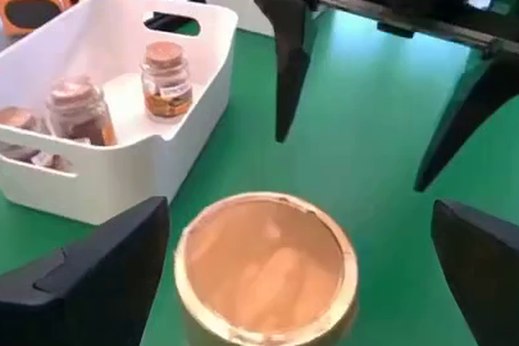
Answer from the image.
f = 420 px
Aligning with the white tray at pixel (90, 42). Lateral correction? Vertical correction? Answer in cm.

15.9 centimeters left; 1.4 centimeters up

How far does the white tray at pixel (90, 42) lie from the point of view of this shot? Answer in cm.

37.7 centimeters

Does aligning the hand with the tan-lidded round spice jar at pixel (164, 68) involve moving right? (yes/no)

No

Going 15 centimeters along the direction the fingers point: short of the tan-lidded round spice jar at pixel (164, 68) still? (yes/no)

Yes

